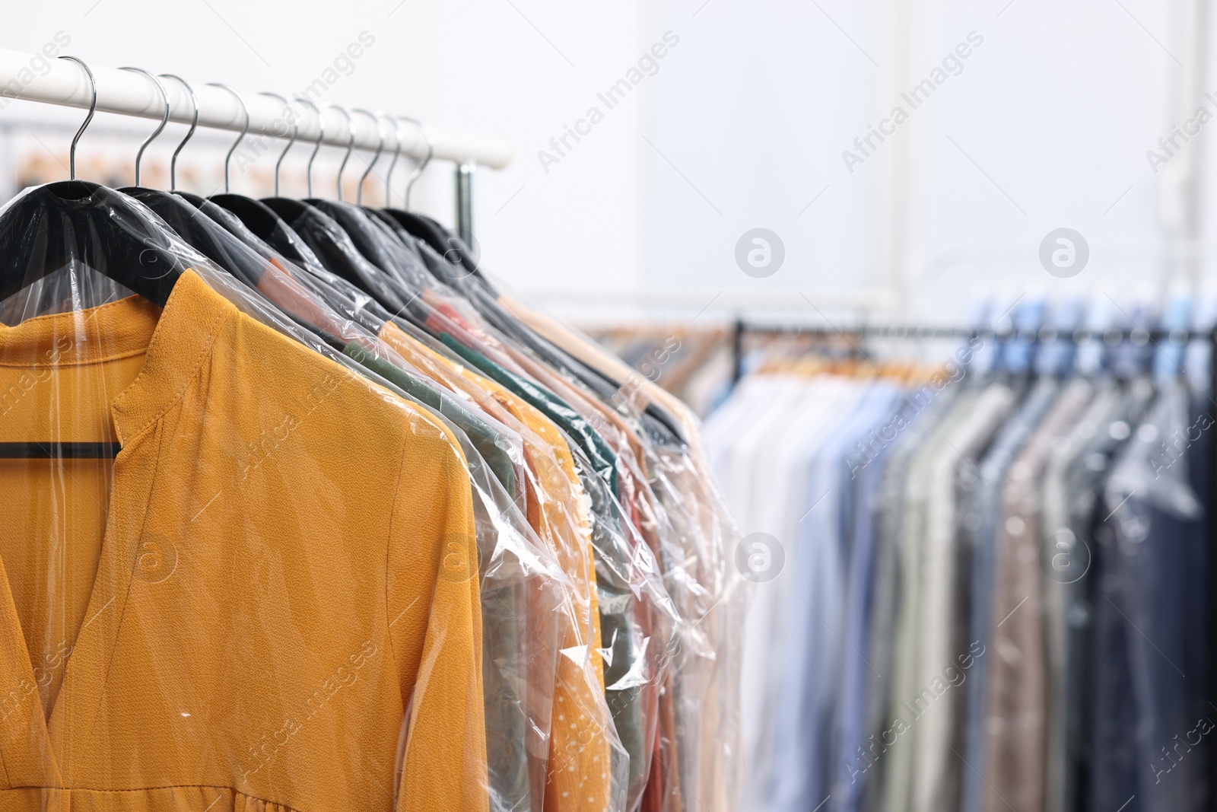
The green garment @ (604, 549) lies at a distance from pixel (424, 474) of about 19.4 centimetres.
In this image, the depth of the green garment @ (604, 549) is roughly 113.0 centimetres.
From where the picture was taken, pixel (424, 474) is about 98.8 centimetres away.
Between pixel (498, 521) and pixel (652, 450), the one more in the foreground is pixel (498, 521).
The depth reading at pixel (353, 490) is 100.2 centimetres.
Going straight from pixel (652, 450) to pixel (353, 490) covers 32.1 centimetres.
